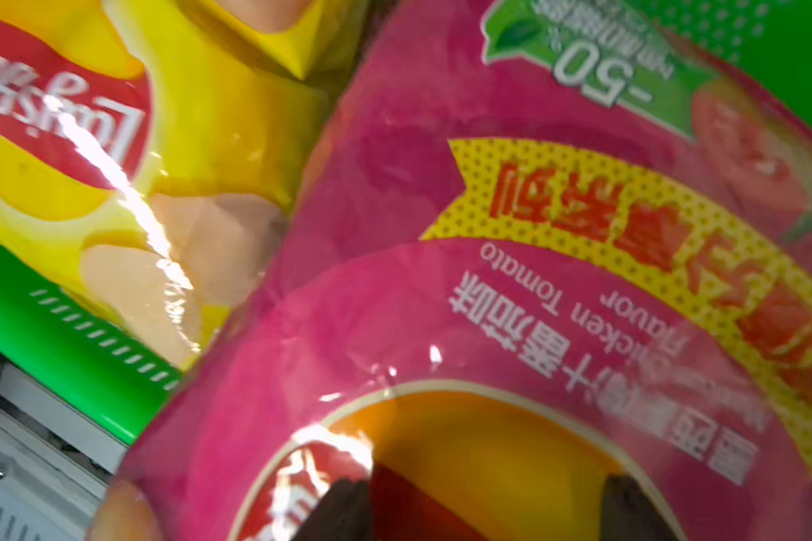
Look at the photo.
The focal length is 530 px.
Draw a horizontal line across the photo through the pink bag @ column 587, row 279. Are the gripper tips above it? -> no
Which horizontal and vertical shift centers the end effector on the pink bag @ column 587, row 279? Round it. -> 2 cm right; 3 cm up
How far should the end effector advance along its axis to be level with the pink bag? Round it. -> 2 cm
